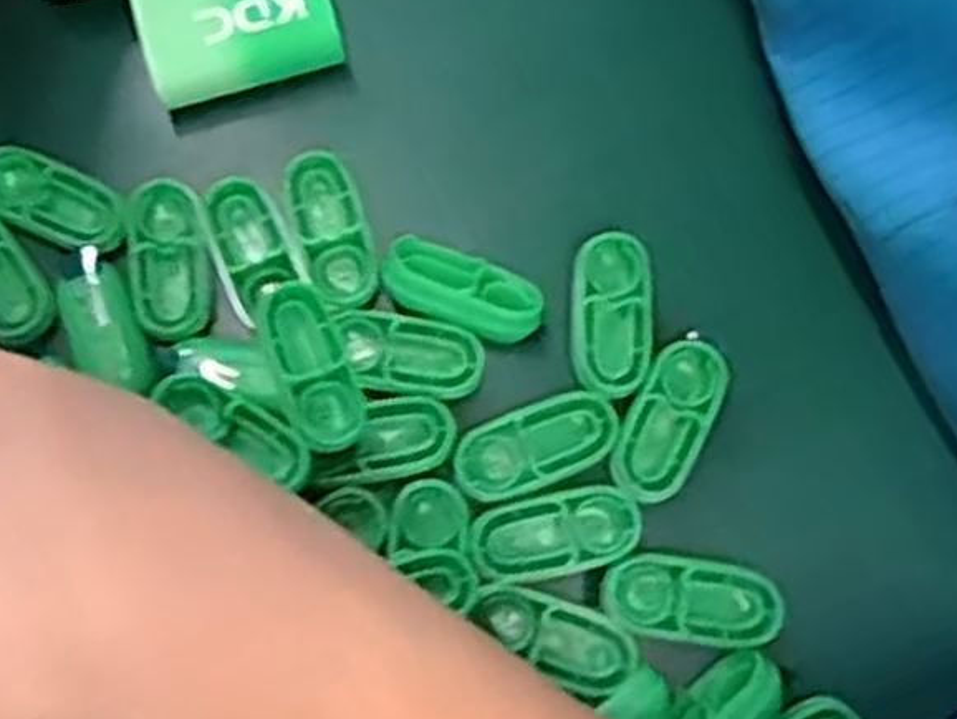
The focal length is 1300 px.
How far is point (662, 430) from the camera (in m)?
0.264
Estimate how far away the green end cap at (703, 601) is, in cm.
25.4
